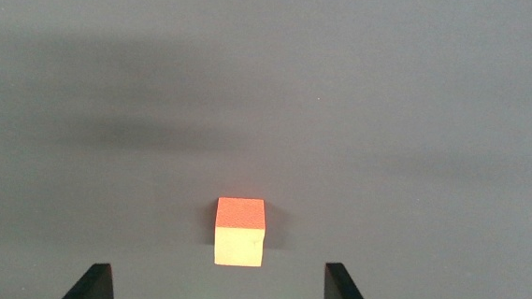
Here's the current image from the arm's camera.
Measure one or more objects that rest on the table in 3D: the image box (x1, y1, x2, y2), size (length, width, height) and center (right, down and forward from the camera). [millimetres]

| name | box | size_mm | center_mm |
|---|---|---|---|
| orange and yellow cube | [214, 197, 266, 267] | [65, 60, 59] | [-34, 104, 470] |

